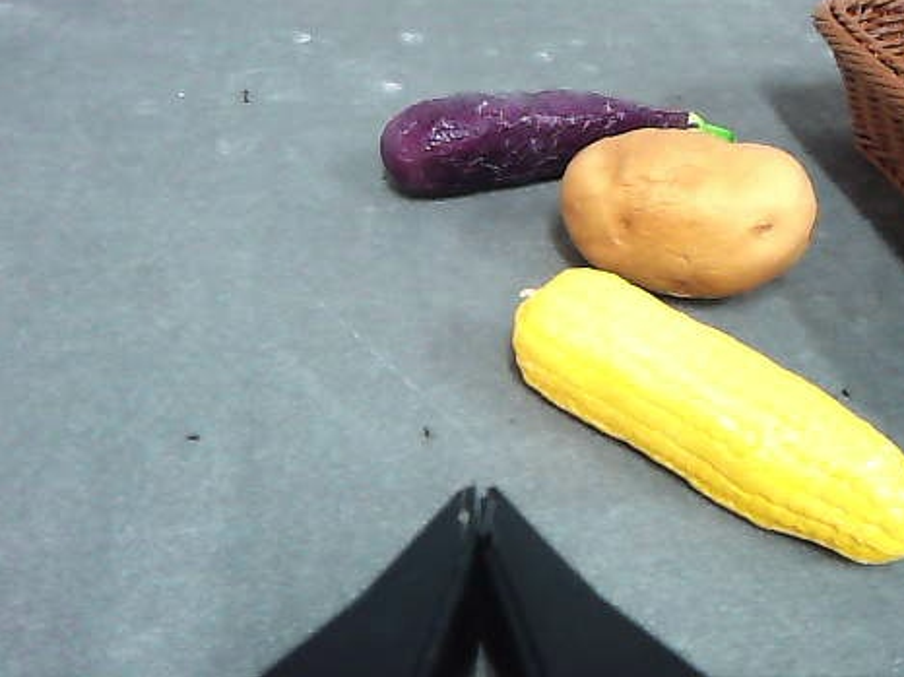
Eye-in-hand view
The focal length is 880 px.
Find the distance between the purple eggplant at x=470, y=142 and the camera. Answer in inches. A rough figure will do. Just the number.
15

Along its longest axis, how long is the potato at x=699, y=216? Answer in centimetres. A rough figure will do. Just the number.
9

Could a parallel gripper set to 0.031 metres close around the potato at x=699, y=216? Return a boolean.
False

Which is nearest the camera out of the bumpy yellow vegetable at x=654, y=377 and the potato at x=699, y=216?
bumpy yellow vegetable

